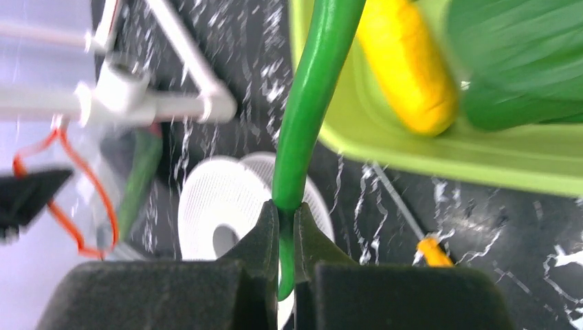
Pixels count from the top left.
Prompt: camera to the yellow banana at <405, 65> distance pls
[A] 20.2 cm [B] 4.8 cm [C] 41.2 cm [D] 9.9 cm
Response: [A]

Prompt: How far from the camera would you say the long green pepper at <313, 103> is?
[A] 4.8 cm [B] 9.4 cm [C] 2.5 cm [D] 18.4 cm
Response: [B]

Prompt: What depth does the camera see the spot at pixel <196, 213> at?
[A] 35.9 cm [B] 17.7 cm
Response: [A]

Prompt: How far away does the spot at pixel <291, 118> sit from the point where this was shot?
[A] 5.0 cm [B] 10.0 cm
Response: [B]

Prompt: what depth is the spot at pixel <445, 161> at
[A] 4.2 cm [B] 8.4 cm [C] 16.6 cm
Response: [C]

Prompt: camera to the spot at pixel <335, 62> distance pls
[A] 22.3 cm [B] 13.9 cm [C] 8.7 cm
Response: [C]

